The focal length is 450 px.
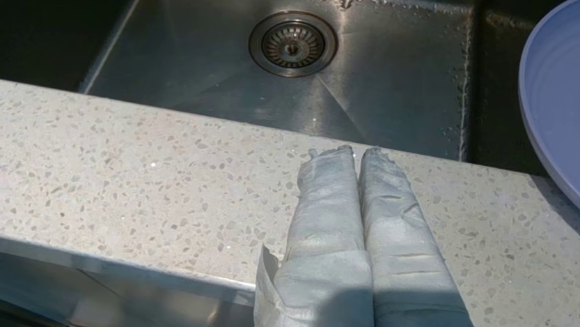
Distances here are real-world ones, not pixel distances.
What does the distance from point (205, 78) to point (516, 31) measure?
14.68 inches

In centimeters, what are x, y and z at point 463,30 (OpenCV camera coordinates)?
(24.0, -18.3, 62.0)

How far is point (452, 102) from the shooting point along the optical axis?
56.4 cm

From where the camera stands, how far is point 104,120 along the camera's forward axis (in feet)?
0.94

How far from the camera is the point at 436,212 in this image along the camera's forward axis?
25.0 cm

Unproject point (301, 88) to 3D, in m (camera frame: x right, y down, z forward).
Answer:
(0.016, -0.095, 0.586)

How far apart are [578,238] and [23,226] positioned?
30.8 cm

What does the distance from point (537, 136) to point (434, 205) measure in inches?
2.69

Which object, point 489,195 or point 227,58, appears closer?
point 489,195

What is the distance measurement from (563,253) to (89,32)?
0.58 metres

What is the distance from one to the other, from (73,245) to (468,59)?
52.6 cm

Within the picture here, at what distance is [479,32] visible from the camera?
1.954 ft

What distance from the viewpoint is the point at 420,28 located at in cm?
62.4

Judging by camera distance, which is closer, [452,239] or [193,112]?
[452,239]

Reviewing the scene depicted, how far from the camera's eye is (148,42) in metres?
0.64

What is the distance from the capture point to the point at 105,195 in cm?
26.2

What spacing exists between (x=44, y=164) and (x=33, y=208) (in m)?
0.03

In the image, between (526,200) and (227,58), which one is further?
(227,58)

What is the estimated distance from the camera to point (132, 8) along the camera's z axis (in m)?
0.66

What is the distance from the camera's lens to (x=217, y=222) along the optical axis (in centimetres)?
24.9

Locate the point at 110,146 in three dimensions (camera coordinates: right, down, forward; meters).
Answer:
(-0.109, -0.010, 0.278)
